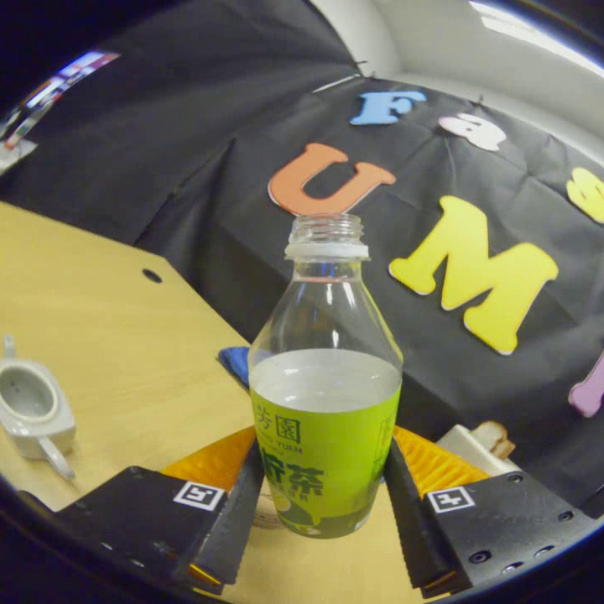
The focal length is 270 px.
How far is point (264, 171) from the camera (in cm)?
77.9
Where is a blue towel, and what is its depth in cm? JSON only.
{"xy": [231, 355], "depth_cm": 44.3}
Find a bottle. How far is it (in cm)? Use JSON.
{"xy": [325, 355], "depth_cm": 9.3}
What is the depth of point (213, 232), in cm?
74.7
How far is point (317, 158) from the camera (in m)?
0.757
